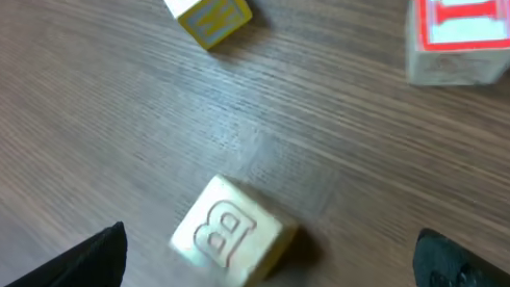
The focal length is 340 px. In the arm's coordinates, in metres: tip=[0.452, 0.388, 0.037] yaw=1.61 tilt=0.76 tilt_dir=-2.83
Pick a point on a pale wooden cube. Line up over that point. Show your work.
Pale wooden cube: pixel (230, 237)
Where the gripper would land: (289, 240)
Error right in the image ≈ -0.019 m
Error up in the image ≈ 0.001 m
Image right, in the arm's axes = (cos(yaw), sin(yaw)) = (cos(1.61), sin(1.61)) = (-0.039, 0.999)
Image up, in the arm's axes = (-sin(yaw), cos(yaw)) = (-0.999, -0.039)
Move = error right × image right + error up × image up = -0.019 × (-0.039, 0.999) + 0.001 × (-0.999, -0.039) = (0.000, -0.019) m
Target = tip + move = (0.452, 0.388) + (0.000, -0.019) = (0.452, 0.369) m
Length of the move = √(0.000² + (-0.019)²) = 0.019 m
Lined up before the move (within 0.02 m)? 0.019 < 0.02, so yes
